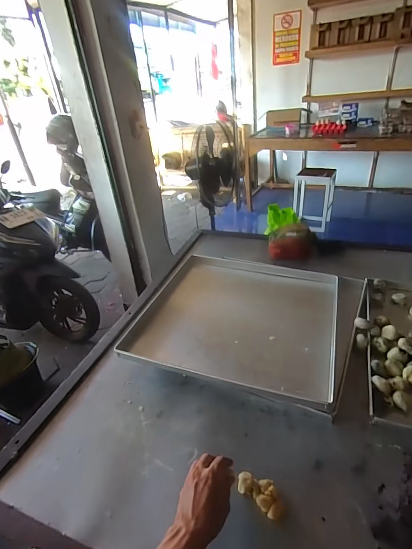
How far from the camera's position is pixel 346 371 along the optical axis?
71.8cm

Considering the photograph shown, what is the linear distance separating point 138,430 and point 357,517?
413 millimetres

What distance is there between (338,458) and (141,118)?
63.80 inches

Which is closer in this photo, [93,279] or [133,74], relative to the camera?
[133,74]

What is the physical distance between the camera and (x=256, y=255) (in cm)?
123.1

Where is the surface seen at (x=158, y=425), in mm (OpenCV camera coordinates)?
(-98, 315, 658)

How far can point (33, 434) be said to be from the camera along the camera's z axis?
2.187 feet

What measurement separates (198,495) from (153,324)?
473 mm

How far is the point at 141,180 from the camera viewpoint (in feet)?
5.543

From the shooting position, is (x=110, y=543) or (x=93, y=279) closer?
(x=110, y=543)

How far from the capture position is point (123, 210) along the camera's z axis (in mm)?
1736

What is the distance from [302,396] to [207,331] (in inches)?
11.50

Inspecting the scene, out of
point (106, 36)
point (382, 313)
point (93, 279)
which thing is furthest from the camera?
point (93, 279)

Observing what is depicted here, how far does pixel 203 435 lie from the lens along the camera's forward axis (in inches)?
24.93

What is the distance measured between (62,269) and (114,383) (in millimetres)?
1371

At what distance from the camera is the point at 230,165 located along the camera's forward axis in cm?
164.1

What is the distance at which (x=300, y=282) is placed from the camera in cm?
103.3

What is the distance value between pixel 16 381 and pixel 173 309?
1.131m

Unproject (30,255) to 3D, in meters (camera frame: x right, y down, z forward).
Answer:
(-0.984, -0.104, 1.770)

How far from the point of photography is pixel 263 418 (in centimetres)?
65.7

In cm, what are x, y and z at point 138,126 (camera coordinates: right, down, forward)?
(-33.9, -74.4, 159.5)

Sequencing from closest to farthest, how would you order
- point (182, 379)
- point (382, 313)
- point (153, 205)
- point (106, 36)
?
point (182, 379) < point (382, 313) < point (106, 36) < point (153, 205)

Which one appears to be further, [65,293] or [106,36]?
[65,293]
